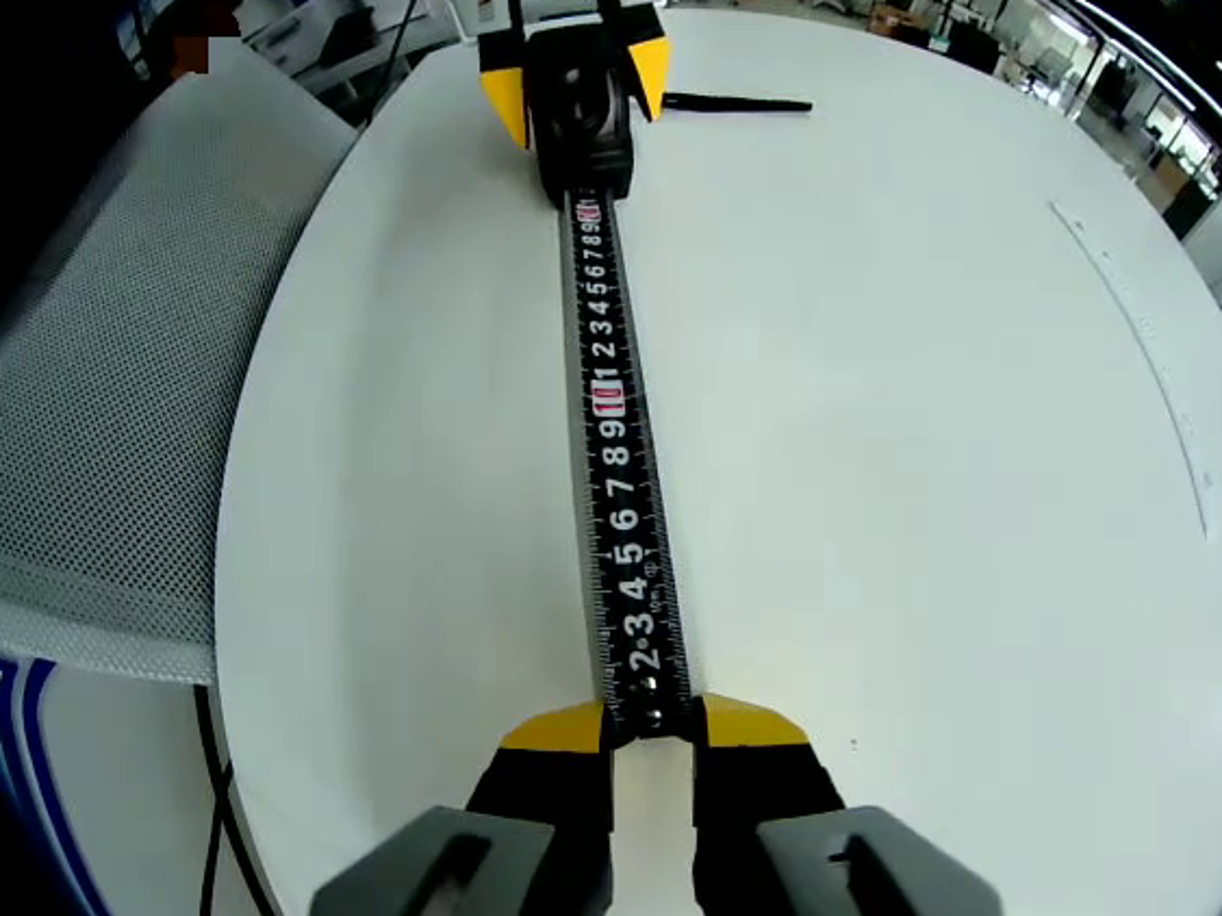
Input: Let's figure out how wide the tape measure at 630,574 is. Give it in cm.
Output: about 2.2 centimetres
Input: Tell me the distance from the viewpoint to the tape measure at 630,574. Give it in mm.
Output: about 127 millimetres
